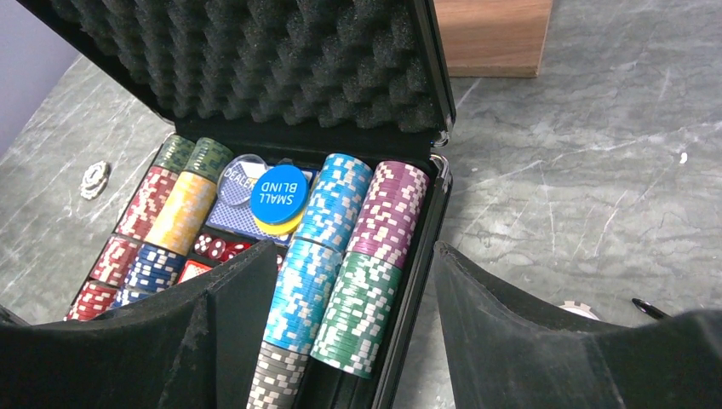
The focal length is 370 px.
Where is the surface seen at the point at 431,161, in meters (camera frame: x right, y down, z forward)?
(0.044, -0.029, 0.256)

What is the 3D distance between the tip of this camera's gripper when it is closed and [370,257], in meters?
0.082

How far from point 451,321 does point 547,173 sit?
188mm

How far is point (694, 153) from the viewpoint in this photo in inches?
9.15

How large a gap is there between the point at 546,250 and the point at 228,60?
25.7cm

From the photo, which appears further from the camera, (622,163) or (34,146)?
(34,146)

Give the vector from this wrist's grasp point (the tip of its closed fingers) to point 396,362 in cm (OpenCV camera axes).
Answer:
(2.3, 7.6, 7.0)

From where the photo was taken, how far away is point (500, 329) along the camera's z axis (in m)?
0.072

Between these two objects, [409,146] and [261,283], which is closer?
[261,283]

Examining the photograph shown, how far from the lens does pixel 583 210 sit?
0.241 m

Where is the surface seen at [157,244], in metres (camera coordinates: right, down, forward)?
(-0.175, 0.034, 0.305)

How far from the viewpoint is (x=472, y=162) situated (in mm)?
285

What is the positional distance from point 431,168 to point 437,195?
0.021 meters

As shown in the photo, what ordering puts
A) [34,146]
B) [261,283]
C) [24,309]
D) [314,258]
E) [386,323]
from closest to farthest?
[261,283] → [386,323] → [314,258] → [24,309] → [34,146]

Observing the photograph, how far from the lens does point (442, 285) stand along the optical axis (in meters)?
0.127

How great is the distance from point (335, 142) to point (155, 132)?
293 millimetres

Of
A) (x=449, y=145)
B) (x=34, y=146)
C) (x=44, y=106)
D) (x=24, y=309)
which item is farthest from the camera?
(x=44, y=106)

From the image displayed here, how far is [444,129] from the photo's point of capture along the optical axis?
237 millimetres

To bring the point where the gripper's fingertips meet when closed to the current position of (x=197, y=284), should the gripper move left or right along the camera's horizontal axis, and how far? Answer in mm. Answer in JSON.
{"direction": "left", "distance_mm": 39}

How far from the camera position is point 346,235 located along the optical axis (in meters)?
0.255

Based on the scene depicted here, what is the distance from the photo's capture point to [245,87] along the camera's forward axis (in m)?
0.288

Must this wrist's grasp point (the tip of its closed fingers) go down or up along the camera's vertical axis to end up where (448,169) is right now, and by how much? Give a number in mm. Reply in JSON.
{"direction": "up", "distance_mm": 41}

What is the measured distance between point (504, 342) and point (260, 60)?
24.3cm

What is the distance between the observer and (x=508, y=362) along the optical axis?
0.068 metres

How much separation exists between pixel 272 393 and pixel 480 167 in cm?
20.9

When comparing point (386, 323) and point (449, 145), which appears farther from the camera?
point (449, 145)

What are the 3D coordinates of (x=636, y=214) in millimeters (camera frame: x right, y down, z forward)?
(169, 7, 230)
